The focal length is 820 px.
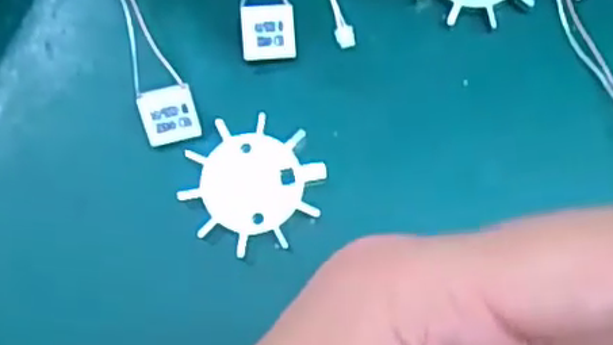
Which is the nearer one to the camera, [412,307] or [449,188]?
[412,307]

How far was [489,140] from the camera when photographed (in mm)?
245

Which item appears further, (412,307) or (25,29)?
(25,29)

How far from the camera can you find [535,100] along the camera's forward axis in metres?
0.246

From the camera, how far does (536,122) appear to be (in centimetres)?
24.5

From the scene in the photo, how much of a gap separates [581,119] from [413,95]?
5.0 centimetres

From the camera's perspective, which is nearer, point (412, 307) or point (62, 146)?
point (412, 307)

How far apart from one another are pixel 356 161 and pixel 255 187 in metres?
0.031

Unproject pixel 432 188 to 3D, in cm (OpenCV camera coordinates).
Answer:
(3.7, 0.5, 24.2)

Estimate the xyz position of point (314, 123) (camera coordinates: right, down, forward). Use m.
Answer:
(0.002, -0.014, 0.244)

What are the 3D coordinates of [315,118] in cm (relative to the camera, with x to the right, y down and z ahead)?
(0.3, -1.6, 24.4)

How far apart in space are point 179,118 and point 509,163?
0.098m

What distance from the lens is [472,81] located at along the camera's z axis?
247mm

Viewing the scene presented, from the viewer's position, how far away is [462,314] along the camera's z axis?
0.125 meters

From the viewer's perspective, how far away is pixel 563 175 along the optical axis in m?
0.242

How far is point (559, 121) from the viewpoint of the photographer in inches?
9.61

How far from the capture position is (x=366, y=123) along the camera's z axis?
24.5cm

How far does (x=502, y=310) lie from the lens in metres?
0.124

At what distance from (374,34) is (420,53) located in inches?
0.59
